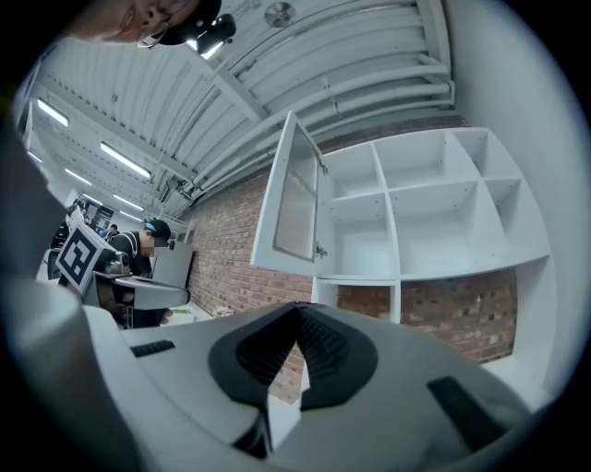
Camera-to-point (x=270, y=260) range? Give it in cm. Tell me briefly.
About 31.4 cm.
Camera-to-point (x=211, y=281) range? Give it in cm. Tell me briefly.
About 140.3 cm.
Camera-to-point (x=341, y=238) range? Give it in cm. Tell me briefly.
About 74.3 cm.
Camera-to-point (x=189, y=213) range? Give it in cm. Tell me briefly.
About 288.8 cm.
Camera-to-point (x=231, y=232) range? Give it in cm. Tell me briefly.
About 149.3 cm.
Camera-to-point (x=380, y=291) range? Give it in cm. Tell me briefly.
About 61.0 cm.
